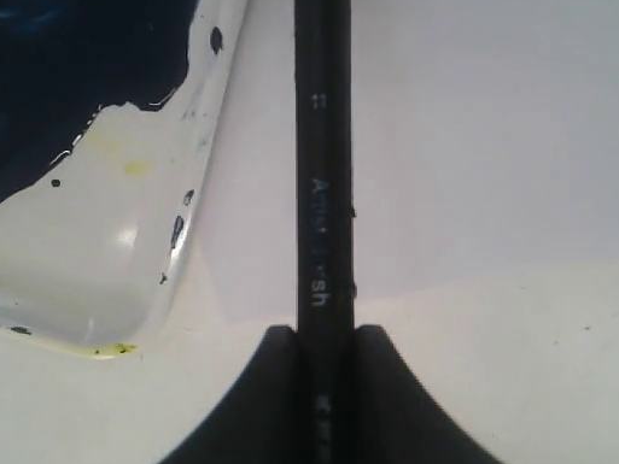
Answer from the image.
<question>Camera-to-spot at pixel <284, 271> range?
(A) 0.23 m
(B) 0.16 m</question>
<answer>(A)</answer>
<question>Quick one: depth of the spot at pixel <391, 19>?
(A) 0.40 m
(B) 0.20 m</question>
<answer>(B)</answer>
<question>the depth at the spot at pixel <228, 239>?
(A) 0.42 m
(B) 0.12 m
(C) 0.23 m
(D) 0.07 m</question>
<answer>(C)</answer>
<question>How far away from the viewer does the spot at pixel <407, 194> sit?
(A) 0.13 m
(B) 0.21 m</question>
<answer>(B)</answer>
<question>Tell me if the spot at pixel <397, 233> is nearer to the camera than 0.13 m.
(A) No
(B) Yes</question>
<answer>(A)</answer>
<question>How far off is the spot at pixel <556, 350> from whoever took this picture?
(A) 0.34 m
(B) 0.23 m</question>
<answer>(B)</answer>
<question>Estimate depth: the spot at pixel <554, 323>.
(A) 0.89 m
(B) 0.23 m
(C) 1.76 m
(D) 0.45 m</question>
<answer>(B)</answer>
